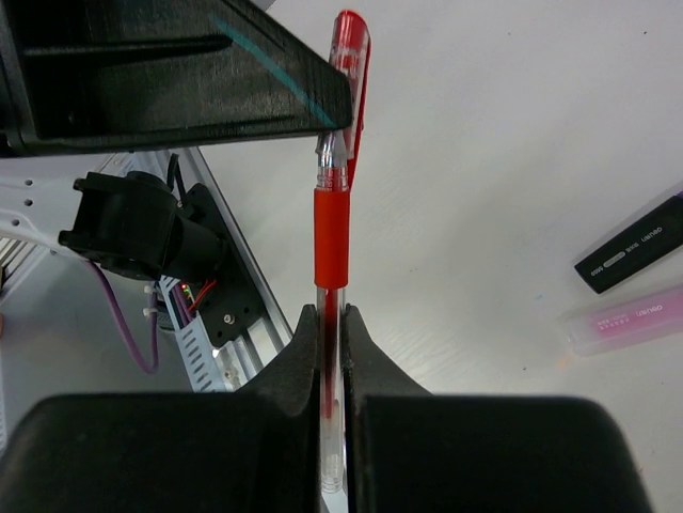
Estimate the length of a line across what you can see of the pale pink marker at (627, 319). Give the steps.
Real size ≈ 2.4 cm
Edge pixels: (623, 304), (634, 343)
Size in the image = √((634 − 623)² + (343 − 304)²) = 41 px
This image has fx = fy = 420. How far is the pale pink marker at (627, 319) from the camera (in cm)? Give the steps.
Distance from the camera = focal length × real size ÷ size in the image = 420 × 2.4 ÷ 41 = 24.6 cm
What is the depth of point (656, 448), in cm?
24.3
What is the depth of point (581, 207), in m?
0.30
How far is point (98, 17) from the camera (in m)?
0.10
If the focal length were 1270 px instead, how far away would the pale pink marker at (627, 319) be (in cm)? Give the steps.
Distance from the camera = focal length × real size ÷ size in the image = 1270 × 2.4 ÷ 41 = 74.3 cm
